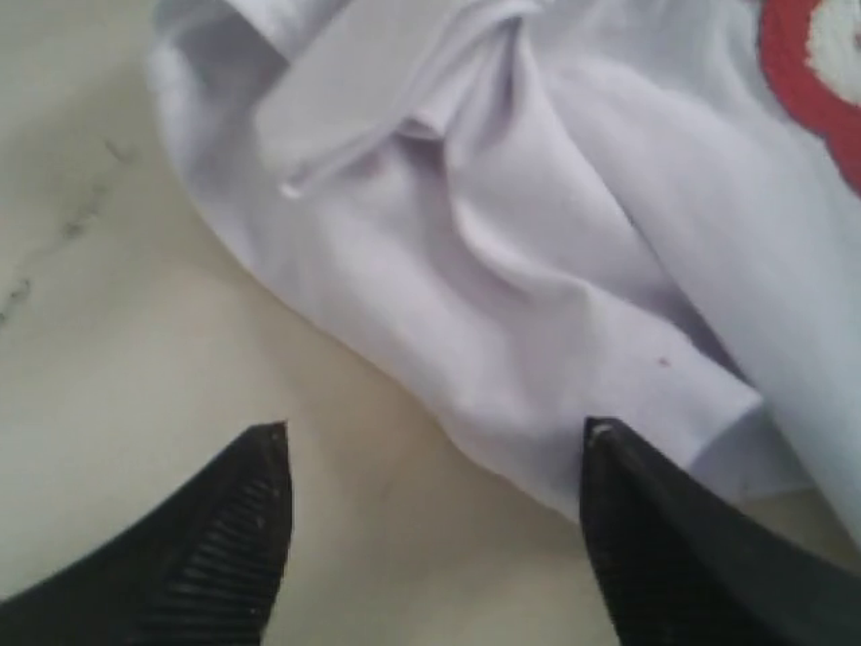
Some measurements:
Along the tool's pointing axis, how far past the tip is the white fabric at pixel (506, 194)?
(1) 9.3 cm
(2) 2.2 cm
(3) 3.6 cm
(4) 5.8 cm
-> 3
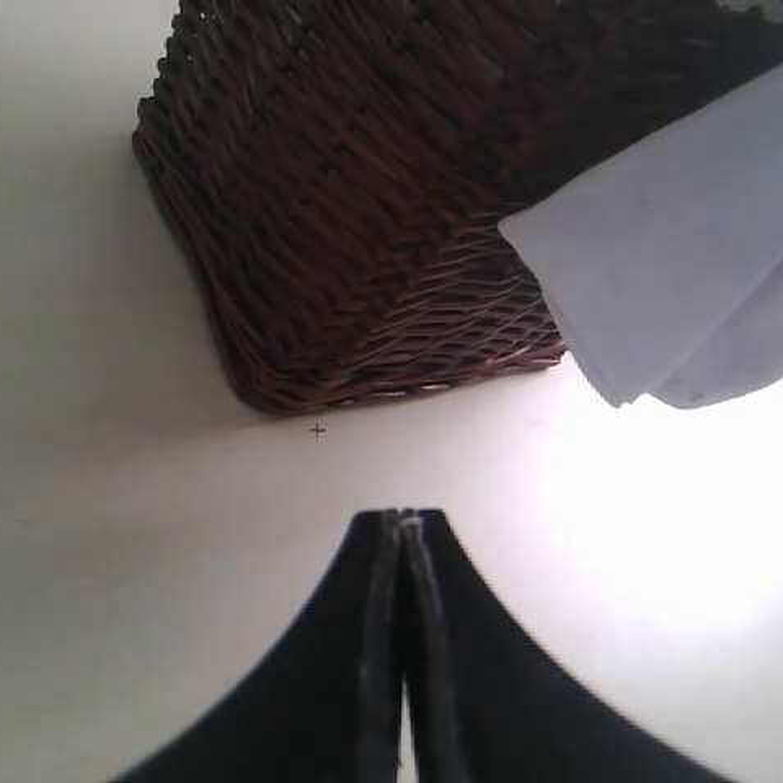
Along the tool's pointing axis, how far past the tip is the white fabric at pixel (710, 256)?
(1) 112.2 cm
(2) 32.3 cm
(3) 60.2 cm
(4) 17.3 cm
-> 4
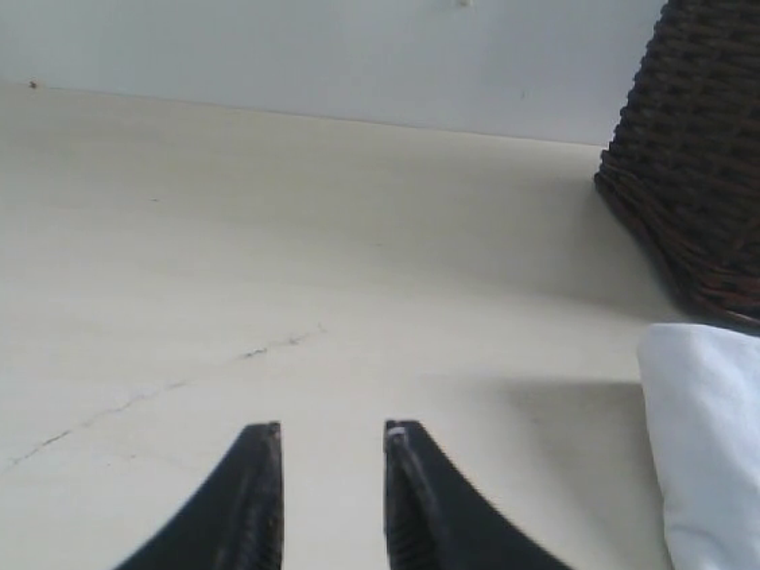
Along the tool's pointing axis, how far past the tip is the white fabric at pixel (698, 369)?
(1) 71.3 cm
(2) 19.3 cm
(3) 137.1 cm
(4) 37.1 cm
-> 2
